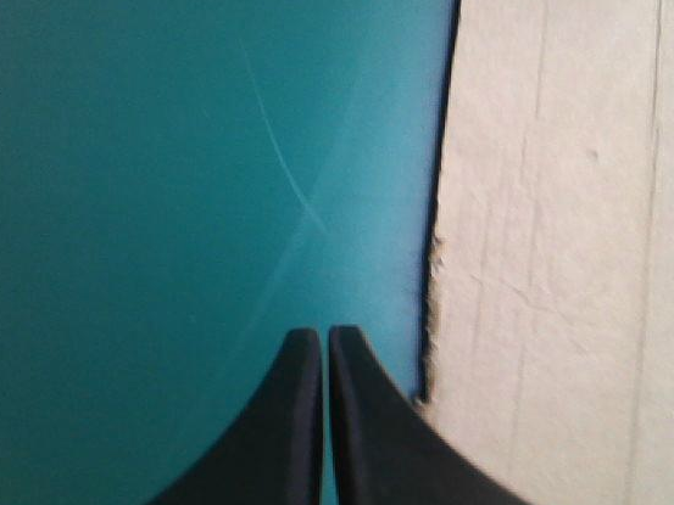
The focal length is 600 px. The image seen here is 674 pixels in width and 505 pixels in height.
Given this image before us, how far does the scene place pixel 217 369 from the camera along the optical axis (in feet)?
0.882

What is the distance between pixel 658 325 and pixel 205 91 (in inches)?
9.04

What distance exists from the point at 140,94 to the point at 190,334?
0.114 meters

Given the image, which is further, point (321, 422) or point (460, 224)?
point (460, 224)

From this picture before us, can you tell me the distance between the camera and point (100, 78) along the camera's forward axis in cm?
27.7

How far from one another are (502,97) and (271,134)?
0.109 m

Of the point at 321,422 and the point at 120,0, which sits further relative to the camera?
the point at 120,0

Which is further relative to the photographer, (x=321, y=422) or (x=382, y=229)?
(x=382, y=229)

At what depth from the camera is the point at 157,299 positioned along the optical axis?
27.0 cm

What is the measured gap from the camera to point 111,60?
10.93 inches

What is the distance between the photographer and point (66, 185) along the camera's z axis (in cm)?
27.3

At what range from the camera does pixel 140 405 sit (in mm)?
267

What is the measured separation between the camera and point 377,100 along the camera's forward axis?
279mm

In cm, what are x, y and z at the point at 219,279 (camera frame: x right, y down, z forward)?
(-5.3, 1.2, 27.2)

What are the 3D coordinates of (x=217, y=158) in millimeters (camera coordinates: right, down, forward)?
(-55, -44, 275)

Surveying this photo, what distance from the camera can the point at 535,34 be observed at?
0.927 ft

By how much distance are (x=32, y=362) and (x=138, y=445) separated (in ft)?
0.196

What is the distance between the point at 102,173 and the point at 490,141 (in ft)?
0.588

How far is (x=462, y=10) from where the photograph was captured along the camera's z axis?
282 mm

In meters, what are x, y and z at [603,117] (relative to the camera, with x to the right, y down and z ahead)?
(0.123, -0.063, 0.281)

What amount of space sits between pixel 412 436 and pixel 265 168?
0.209 metres
